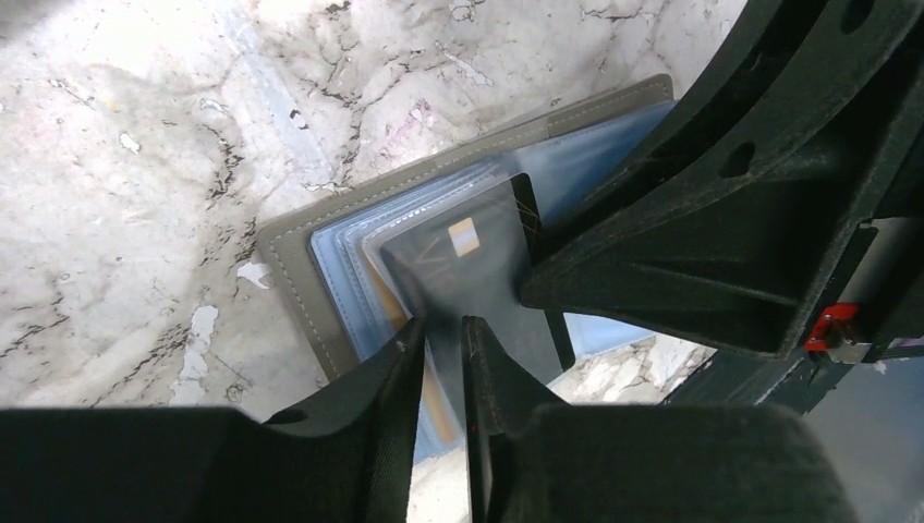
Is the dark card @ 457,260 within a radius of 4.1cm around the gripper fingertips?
yes
